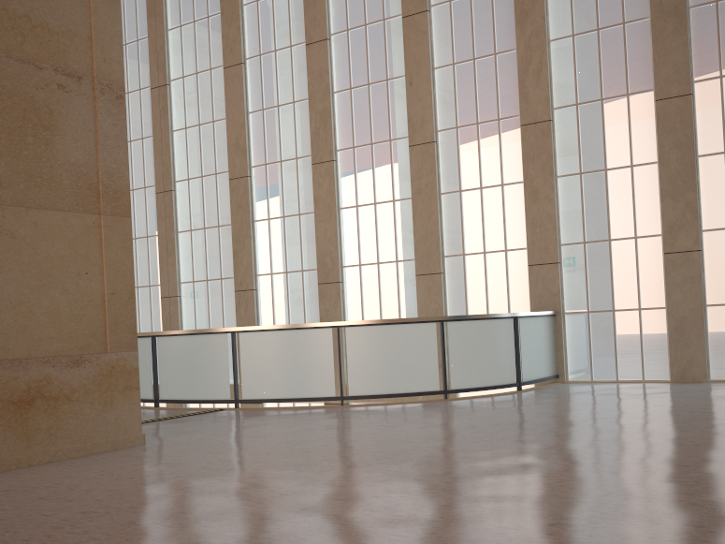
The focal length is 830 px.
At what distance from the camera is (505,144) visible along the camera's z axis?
21180 mm

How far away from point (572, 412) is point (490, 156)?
30.3 ft

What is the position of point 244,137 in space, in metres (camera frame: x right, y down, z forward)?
(-3.63, -4.14, 25.95)

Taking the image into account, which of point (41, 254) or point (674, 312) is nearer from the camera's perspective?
point (41, 254)

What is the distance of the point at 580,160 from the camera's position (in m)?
20.0

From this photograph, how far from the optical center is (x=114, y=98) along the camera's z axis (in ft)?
42.6

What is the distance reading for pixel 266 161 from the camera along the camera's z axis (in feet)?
84.0

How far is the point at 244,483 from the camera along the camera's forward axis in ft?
29.6

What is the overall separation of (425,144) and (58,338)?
1287 cm

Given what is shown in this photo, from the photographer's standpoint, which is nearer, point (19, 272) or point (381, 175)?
point (19, 272)

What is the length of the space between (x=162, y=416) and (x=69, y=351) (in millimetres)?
5613

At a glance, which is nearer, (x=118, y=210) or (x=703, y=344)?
(x=118, y=210)

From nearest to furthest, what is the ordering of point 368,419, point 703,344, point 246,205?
1. point 368,419
2. point 703,344
3. point 246,205

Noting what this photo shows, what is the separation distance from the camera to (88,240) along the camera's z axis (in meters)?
12.4

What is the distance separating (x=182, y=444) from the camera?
1258cm

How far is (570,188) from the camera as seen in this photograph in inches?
795

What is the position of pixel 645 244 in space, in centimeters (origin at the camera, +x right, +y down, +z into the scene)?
(658, -63, 1913)

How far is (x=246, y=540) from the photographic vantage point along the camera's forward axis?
6.51 metres

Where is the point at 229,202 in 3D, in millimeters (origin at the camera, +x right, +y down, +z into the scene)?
(-4188, -2173, 26458)

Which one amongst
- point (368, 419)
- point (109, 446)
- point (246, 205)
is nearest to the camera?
point (109, 446)

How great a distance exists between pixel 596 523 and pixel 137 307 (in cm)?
2434

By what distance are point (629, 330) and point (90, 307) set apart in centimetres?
1245

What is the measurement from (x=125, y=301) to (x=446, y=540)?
8052mm
